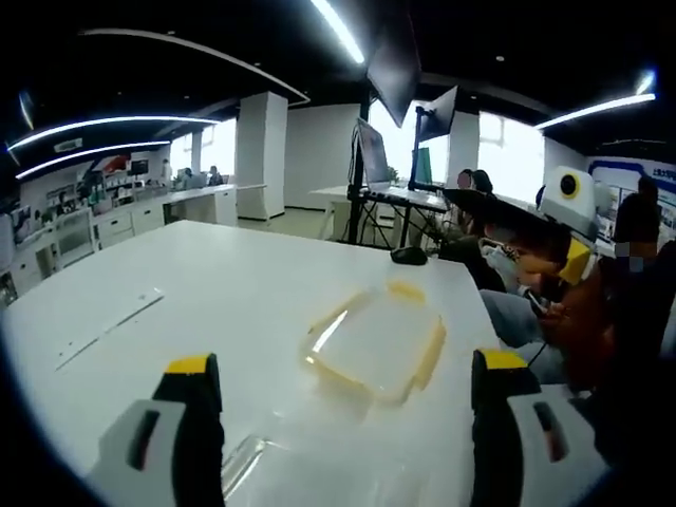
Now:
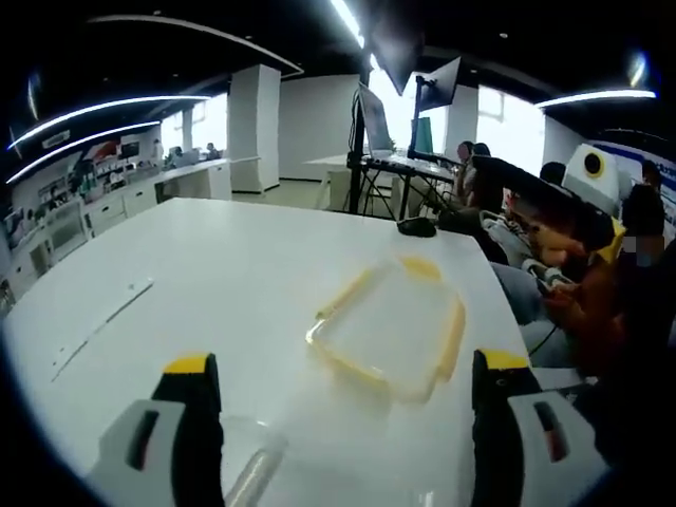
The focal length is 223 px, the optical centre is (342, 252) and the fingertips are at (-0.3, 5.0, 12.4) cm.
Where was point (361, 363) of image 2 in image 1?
[346, 371]
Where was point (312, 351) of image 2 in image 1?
[303, 360]
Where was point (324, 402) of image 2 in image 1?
[313, 404]
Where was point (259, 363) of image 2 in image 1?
[256, 368]
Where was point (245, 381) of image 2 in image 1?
[243, 383]
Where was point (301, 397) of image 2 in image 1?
[292, 398]
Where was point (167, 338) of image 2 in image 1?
[172, 343]
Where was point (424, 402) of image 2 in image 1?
[399, 407]
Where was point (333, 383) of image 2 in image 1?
[321, 388]
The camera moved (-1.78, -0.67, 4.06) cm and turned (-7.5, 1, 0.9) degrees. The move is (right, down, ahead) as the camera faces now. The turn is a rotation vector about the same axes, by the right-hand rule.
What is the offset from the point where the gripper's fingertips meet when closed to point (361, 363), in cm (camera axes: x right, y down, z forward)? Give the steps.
In image 1: (346, 371)
Lens distortion: too large to triangulate
Depth ≈ 20.3 cm
Right of the camera ≈ 2.0 cm
Down from the camera ≈ 11.1 cm
Offset = (right, down, depth) - fingertips = (2.0, 11.1, 20.3) - (-0.3, 5.0, 12.4) = (2.3, 6.1, 7.9) cm
Would closing now pinch that exact spot? no
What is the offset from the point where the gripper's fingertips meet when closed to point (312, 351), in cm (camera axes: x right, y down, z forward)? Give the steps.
In image 1: (303, 360)
Lens distortion: too large to triangulate
Depth ≈ 21.5 cm
Right of the camera ≈ -3.1 cm
Down from the camera ≈ 10.3 cm
Offset = (right, down, depth) - fingertips = (-3.1, 10.3, 21.5) - (-0.3, 5.0, 12.4) = (-2.8, 5.3, 9.1) cm
Would closing now pinch that exact spot? no
